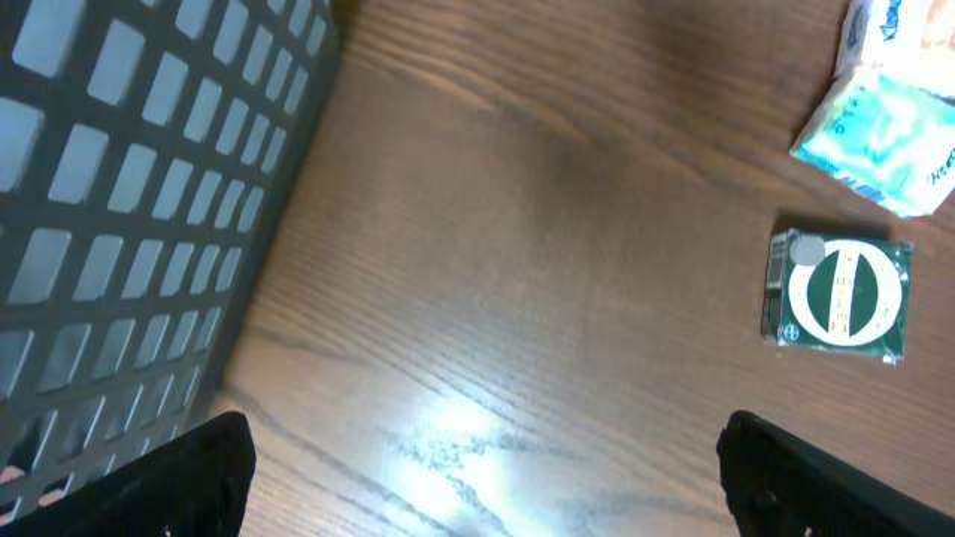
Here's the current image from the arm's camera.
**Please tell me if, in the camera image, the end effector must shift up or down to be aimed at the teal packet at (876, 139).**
Looks like up.

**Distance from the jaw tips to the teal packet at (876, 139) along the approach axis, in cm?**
18.9cm from the fingertips.

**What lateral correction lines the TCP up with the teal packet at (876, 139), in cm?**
Probably 21.1cm to the right.

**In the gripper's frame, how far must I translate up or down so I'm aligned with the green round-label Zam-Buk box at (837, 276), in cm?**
The gripper should go 4.4cm down.

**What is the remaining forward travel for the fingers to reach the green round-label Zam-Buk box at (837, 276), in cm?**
Still 15.9cm.

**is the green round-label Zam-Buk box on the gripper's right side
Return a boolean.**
true

